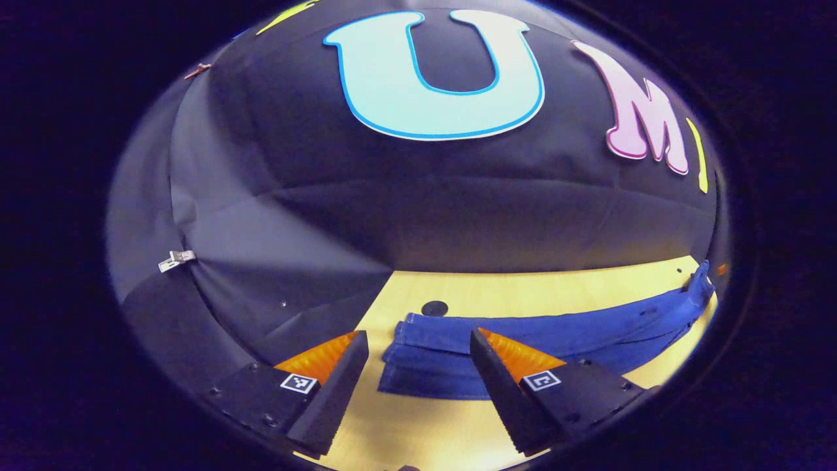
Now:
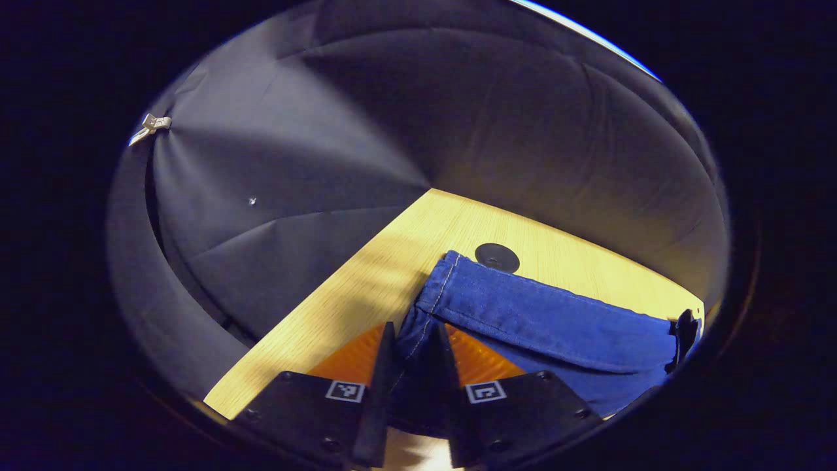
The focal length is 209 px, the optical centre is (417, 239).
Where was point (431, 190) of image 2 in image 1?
[394, 272]
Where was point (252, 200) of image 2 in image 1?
[283, 303]
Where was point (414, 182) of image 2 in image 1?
[381, 270]
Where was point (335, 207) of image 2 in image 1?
[337, 296]
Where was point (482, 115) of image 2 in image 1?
[400, 229]
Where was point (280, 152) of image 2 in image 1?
[290, 270]
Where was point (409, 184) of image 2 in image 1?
[378, 273]
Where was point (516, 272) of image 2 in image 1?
[450, 314]
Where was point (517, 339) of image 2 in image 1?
[446, 349]
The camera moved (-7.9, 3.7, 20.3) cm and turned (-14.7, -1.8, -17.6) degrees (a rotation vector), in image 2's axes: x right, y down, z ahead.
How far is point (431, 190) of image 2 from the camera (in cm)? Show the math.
Match in image 1: (394, 272)
Lens distortion: too large to triangulate
Depth by eye ~ 39.0 cm
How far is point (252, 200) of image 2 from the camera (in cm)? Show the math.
Match in image 1: (283, 303)
Lens distortion: too large to triangulate
Depth by eye ~ 29.1 cm
